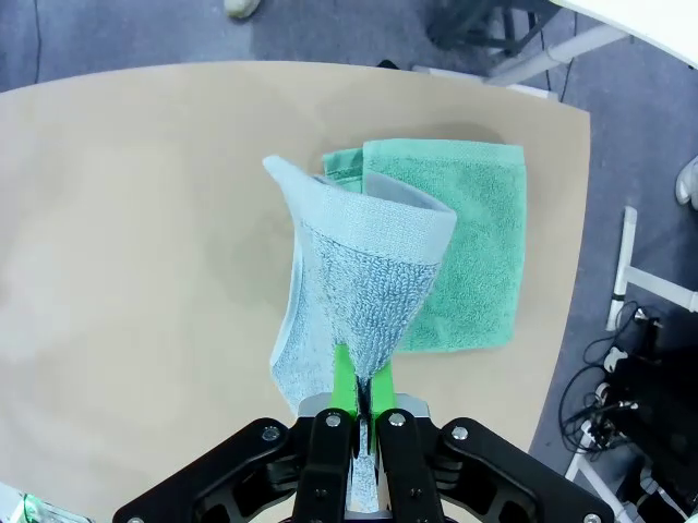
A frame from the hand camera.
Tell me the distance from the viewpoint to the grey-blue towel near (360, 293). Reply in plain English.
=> 125 millimeters.
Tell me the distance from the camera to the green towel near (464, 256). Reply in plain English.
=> Its depth is about 331 millimeters.
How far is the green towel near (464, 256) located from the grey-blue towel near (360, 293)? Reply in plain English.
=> I'd say 228 millimeters.
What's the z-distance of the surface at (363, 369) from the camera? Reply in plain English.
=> 131 millimeters, roughly.
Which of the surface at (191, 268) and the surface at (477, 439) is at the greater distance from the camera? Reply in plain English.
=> I think the surface at (191, 268).
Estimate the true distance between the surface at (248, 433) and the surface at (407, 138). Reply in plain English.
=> Approximately 279 millimeters.
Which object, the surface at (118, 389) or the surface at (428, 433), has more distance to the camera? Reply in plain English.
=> That's the surface at (118, 389).
